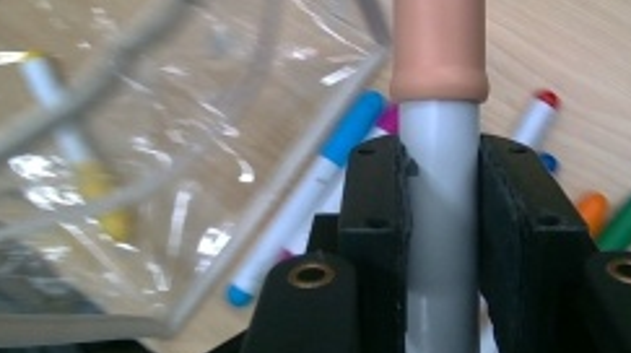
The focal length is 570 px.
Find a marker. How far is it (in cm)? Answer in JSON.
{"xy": [318, 180], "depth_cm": 30.2}
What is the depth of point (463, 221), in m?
0.094
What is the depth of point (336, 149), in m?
0.305
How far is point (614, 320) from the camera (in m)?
0.060
